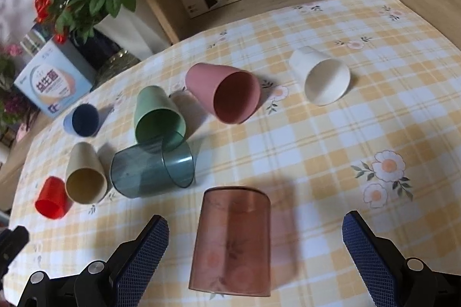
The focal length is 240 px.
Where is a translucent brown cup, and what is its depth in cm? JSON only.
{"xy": [232, 242], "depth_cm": 17.3}
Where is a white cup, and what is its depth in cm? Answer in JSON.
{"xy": [324, 78], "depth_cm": 28.3}
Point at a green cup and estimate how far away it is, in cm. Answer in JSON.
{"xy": [157, 116], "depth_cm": 34.1}
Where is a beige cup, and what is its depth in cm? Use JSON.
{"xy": [85, 176], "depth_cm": 32.1}
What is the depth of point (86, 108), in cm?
39.4
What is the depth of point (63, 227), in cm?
31.8
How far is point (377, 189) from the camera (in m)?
0.22
